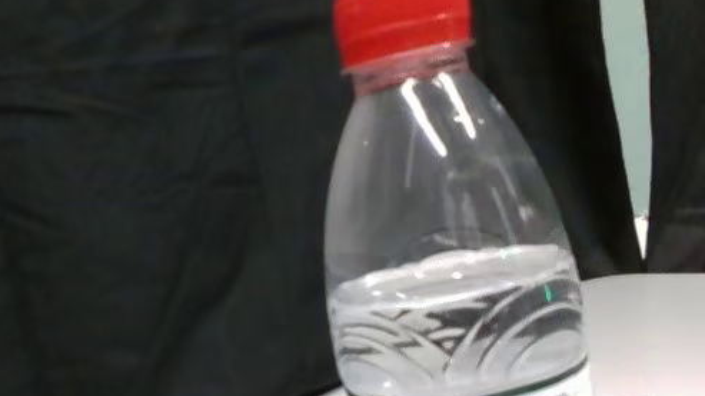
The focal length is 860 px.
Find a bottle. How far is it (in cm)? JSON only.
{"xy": [455, 359], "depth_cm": 20.2}
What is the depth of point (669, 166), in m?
0.781
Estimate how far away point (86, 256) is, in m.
0.549
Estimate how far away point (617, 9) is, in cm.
77.0
